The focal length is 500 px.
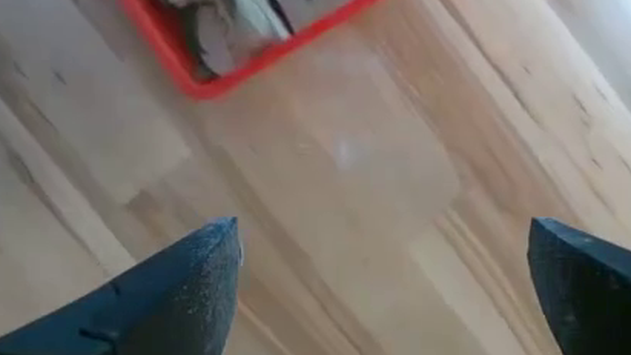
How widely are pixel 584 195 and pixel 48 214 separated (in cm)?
23.5

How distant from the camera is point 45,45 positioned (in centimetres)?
20.2

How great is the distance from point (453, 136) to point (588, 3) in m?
0.103

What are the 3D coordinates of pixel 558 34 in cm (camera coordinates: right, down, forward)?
(12.0, -7.1, 23.6)

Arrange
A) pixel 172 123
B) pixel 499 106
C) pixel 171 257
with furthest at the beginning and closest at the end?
pixel 499 106, pixel 172 123, pixel 171 257

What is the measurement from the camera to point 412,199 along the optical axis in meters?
0.220

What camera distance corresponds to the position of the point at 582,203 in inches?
9.13

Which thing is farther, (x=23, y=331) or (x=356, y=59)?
(x=356, y=59)

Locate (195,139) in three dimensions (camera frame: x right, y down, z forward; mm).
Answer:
(-49, -16, 208)

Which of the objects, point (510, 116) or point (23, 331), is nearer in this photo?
point (23, 331)

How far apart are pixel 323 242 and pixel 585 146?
13.6cm

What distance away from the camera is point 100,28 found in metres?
0.205

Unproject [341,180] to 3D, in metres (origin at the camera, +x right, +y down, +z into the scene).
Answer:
(0.012, 0.001, 0.216)

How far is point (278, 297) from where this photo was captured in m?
0.209

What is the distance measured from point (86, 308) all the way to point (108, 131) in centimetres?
14.8

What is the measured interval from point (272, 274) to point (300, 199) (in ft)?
0.108

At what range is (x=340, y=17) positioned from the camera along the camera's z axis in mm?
175

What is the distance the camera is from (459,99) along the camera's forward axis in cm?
22.6

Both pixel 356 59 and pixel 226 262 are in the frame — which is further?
pixel 356 59

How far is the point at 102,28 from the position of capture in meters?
0.205

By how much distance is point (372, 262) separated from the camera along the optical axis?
0.216m

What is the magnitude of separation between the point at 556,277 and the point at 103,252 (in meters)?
0.168

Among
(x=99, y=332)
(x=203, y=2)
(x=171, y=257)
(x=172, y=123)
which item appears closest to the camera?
(x=99, y=332)
